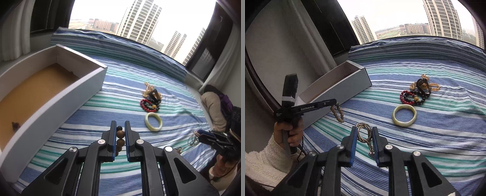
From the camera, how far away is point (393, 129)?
0.249 meters

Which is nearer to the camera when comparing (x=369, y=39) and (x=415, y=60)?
(x=415, y=60)

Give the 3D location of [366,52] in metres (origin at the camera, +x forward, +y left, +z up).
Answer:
(0.660, -0.019, 0.409)

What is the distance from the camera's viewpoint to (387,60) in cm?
57.9

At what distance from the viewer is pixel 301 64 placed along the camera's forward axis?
895 millimetres

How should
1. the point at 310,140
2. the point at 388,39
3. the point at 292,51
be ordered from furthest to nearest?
the point at 292,51, the point at 388,39, the point at 310,140

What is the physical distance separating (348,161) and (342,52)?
1.080 meters

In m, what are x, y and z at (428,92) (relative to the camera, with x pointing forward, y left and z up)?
(0.281, -0.235, 0.043)

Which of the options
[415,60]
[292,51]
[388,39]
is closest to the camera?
[415,60]

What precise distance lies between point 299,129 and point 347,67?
1.838 ft

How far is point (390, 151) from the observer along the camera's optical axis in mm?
68

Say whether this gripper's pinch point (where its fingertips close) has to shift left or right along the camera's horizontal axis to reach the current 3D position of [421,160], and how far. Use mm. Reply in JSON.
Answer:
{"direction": "right", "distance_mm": 44}

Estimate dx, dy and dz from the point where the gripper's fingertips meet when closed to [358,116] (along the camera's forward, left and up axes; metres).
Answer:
(0.207, 0.021, -0.010)

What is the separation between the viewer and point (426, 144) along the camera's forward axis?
0.177 m

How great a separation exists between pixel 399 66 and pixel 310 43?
0.894m

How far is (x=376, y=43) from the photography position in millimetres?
594

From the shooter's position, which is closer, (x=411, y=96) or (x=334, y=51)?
(x=411, y=96)

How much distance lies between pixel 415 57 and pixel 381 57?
0.251 m

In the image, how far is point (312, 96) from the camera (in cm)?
63.7

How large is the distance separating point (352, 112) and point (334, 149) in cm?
29.3

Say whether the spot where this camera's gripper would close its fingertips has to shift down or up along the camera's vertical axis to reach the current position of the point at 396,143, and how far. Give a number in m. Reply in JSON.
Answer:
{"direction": "down", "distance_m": 0.067}

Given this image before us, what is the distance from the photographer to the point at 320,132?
0.355 meters

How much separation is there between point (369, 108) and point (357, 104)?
70mm

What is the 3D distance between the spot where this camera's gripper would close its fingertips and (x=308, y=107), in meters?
0.124

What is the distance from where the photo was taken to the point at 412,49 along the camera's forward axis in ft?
1.506

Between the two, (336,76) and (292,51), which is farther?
(292,51)

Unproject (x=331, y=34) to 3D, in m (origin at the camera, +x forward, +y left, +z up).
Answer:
(0.786, 0.383, 0.799)
